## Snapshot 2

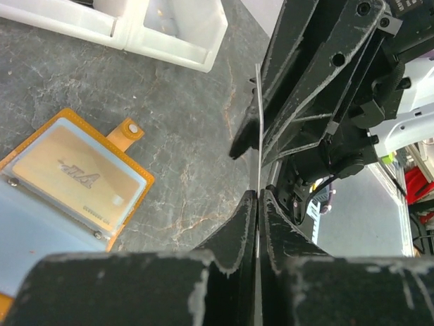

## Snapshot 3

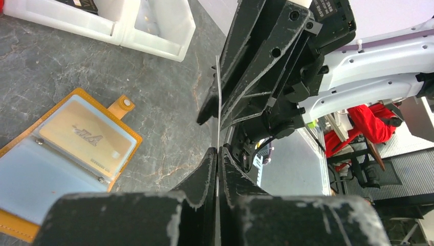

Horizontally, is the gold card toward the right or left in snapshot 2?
left
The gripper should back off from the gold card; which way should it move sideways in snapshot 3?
right
